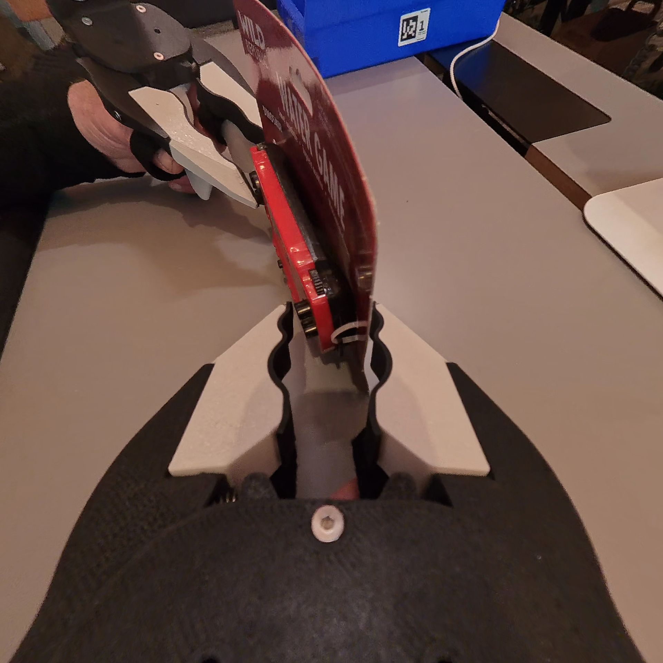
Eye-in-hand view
Let me check the distance from the blue bin seen at <358, 36> to point <397, 415>. Use centimetres. Leave out the unit. 50.5
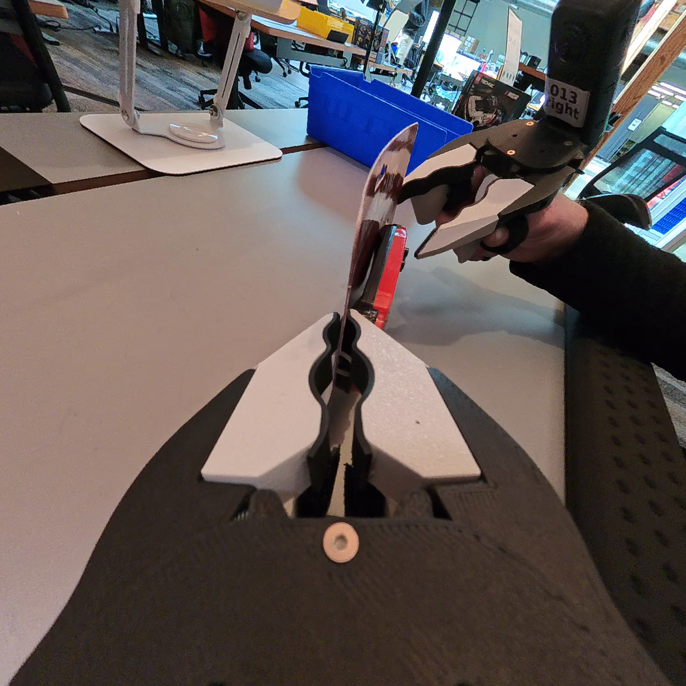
Let me check the distance from the toy seen at <389, 274> to the dark perforated chair seen at <624, 482>. Use centimetres. Leave out the unit. 23.3
